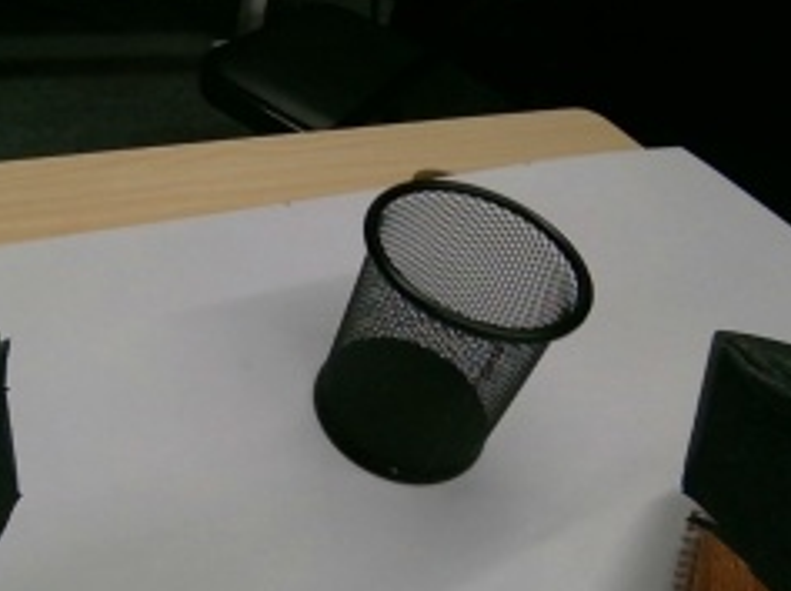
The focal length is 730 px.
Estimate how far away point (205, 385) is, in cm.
32.9
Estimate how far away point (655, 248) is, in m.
0.496
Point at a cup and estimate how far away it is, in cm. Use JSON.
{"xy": [472, 288], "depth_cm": 33.0}
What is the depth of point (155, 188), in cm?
45.3
